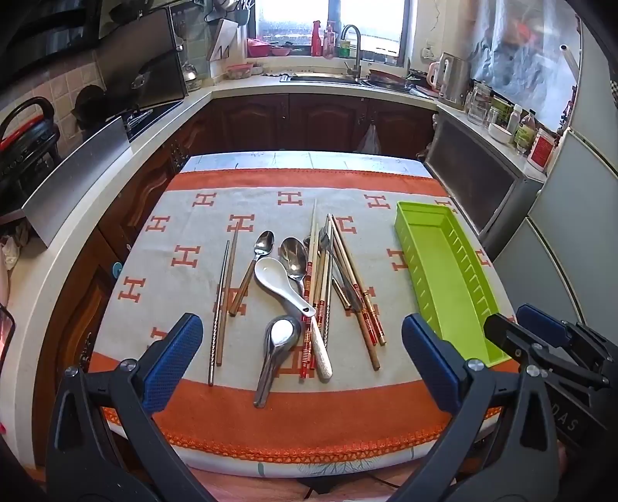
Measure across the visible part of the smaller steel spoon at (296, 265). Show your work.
Real span ≈ 3.4 cm
Edge pixels: (286, 272), (307, 260)
Span in pixels = √((307 − 286)² + (272 − 260)²) = 24 px
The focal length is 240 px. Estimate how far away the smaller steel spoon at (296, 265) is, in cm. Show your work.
Depth = focal length × real span / span in pixels = 240 × 3.4 / 24 = 34.0 cm
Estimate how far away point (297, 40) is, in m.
1.111
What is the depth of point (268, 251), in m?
0.361
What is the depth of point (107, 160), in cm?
38.1
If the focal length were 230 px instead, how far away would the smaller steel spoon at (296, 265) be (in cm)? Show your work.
Depth = focal length × real span / span in pixels = 230 × 3.4 / 24 = 32.6 cm
